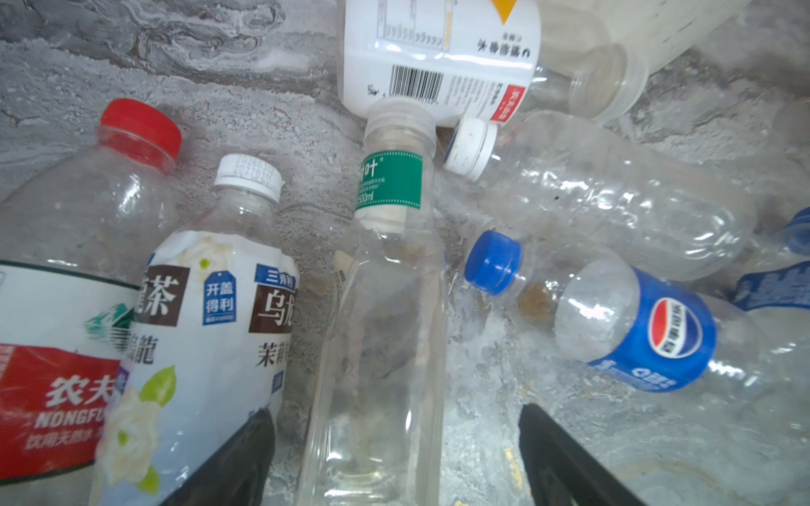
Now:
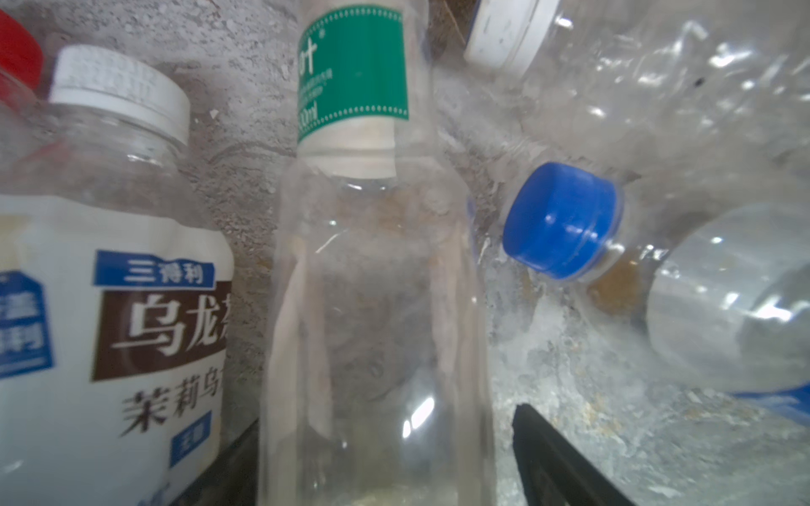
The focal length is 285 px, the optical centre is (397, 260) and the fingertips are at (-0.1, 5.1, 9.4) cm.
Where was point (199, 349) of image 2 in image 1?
[286, 327]
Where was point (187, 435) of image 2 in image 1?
[277, 378]
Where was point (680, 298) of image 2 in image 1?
[569, 314]
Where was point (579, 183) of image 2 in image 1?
[502, 243]
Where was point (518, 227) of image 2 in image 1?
[471, 265]
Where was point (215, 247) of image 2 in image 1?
[293, 267]
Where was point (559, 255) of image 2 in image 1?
[492, 281]
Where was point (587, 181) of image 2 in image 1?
[506, 242]
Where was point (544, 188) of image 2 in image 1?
[484, 244]
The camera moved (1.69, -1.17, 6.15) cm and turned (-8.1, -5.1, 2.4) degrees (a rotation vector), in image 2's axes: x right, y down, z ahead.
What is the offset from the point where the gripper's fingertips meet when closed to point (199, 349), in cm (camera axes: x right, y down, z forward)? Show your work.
In image 1: (286, 327)
Lens distortion: small
Without the rotation = (286, 327) rotated by (8.1, 5.1, -2.4) degrees = (318, 288)
Disparity in x = 318 - 199 = 119 px
Pixels from centre = 318 - 397 = -79 px
Depth = (focal length · move right - pixels from centre · move ahead) / disparity = (285 · 1.69 - (-79) · 6.15) / 119 = (481.65 - (-485.85)) / 119 = 967.5 / 119 = 8.1 cm
Right of the camera = (x - centre x) · depth / focal length = (199 - 397) · 8.1 / 285 = -5.6 cm
Down from the camera = (y - centre y) · depth / focal length = (349 - 260) · 8.1 / 285 = 2.5 cm
Offset = (right, down, depth) - fingertips = (-5.6, 2.5, 8.1) - (-0.1, 5.1, 9.4) = (-5.5, -2.6, -1.3) cm
Is that point where the fingertips would close? no
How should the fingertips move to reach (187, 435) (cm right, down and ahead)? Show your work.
In image 1: (277, 378)
Lens distortion: small
Without the rotation = (277, 378) rotated by (8.1, 5.1, -2.4) degrees = (314, 334)
Disparity in x = 314 - 187 = 127 px
Pixels from centre = 314 - 397 = -83 px
Depth = (focal length · move right - pixels from centre · move ahead) / disparity = (285 · 1.69 - (-83) · 6.15) / 127 = (481.65 - (-510.45)) / 127 = 992.1 / 127 = 7.8 cm
Right of the camera ≈ -5.8 cm
Down from the camera ≈ 4.5 cm
Offset = (right, down, depth) - fingertips = (-5.8, 4.5, 7.8) - (-0.1, 5.1, 9.4) = (-5.7, -0.6, -1.6) cm
Is that point where the fingertips would close? no
